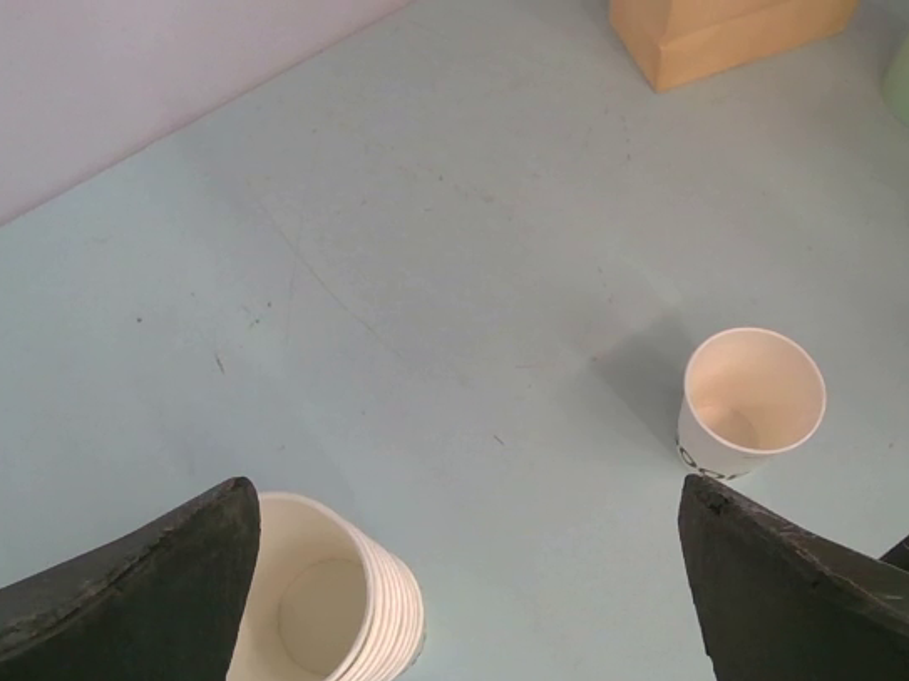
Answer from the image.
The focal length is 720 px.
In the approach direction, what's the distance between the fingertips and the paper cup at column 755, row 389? roughly 25.7 centimetres
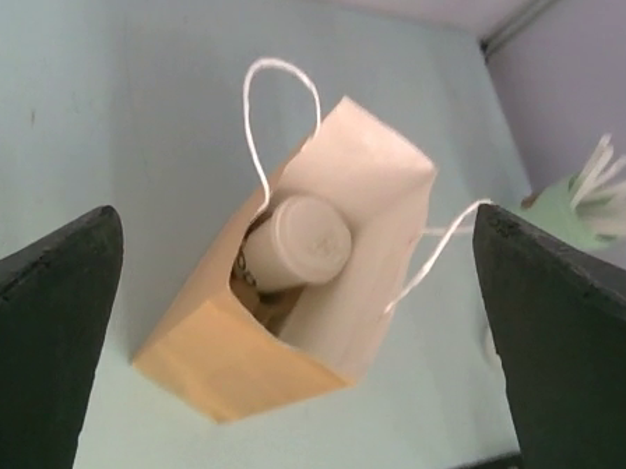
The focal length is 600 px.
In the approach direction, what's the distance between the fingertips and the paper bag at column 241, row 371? roughly 8.2 centimetres
